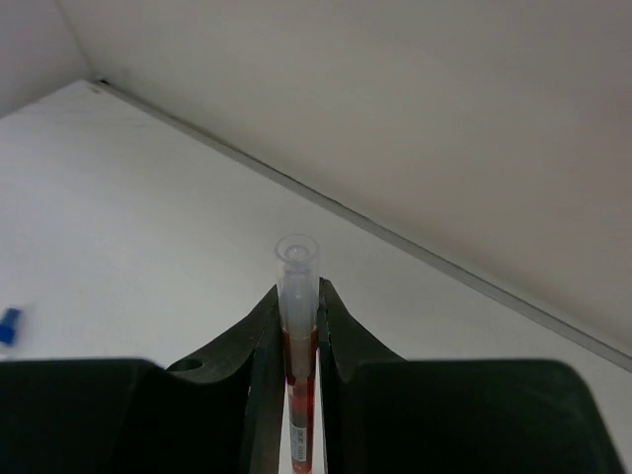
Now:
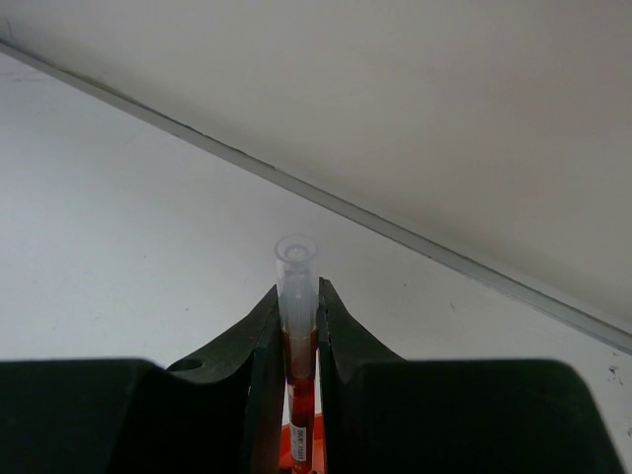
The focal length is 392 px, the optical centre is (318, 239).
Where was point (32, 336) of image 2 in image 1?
hidden
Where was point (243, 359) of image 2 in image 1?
on the gripper
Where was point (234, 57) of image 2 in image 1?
[359, 134]
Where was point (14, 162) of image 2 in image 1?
[146, 202]
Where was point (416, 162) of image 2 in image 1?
[511, 233]
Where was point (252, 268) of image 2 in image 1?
[365, 310]
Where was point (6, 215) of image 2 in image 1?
[148, 251]
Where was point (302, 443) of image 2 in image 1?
moved
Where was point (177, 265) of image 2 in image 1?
hidden
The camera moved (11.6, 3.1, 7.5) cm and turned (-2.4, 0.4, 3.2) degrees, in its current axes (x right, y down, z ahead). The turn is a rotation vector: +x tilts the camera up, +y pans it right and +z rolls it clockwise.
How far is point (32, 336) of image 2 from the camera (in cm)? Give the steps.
Same point in image 1: hidden, so can't triangulate
Estimated depth ≈ 32.8 cm
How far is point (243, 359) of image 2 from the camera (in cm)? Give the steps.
Same point in image 1: it moves with the camera, so can't triangulate
Estimated depth ≈ 7.6 cm
